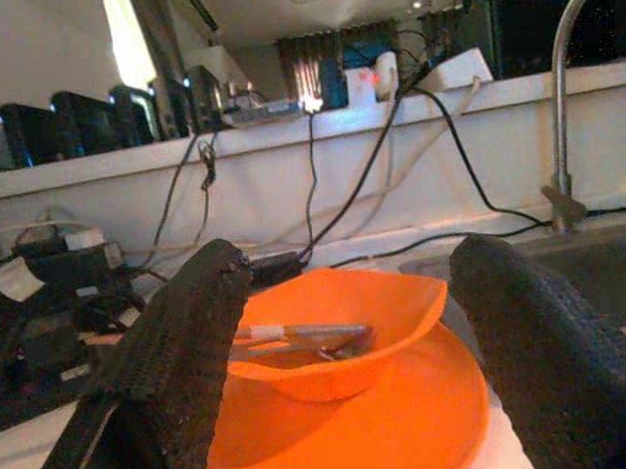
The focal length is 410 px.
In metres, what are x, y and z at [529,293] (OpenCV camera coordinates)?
(0.039, 0.011, 0.072)

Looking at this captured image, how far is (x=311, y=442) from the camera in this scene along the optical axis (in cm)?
26.3

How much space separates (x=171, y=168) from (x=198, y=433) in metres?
0.628

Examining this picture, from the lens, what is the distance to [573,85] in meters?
0.597

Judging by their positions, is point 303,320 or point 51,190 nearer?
point 303,320

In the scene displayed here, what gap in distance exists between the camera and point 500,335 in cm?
8.1

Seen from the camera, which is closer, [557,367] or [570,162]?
[557,367]

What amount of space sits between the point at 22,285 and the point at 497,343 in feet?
2.041

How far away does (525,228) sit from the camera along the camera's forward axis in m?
0.639

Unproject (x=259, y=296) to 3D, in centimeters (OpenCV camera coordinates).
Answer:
(-5.4, 6.3, 40.8)

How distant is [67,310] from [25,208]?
36.0cm

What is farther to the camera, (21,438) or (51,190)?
(51,190)

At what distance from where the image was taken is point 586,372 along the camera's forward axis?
0.192 ft

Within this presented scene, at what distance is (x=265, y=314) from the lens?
0.394 meters

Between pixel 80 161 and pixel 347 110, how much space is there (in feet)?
1.420

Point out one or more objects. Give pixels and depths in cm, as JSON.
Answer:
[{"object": "pale-handled utensil", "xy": [302, 335], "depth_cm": 35.0}, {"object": "orange plate", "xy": [392, 412], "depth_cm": 27.4}]

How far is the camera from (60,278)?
56.4 cm

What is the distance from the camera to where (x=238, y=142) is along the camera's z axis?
2.046 feet
